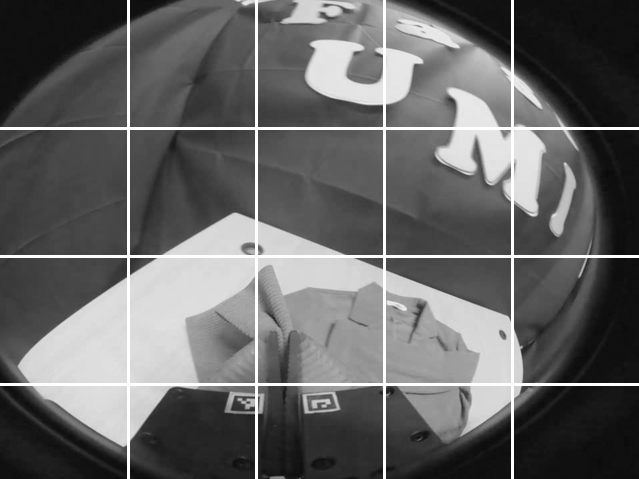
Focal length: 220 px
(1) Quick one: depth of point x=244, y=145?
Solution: 25 inches
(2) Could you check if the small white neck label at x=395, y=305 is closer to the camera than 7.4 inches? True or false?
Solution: False
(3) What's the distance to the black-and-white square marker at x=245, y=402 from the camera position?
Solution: 2 inches
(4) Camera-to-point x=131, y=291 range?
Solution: 10 inches
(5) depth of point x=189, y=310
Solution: 11 inches
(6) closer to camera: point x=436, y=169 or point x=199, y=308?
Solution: Point x=199, y=308
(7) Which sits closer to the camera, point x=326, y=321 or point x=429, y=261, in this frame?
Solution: Point x=326, y=321
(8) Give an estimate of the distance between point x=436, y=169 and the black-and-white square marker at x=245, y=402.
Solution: 25 inches
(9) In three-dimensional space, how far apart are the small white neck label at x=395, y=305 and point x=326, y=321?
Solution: 8 inches
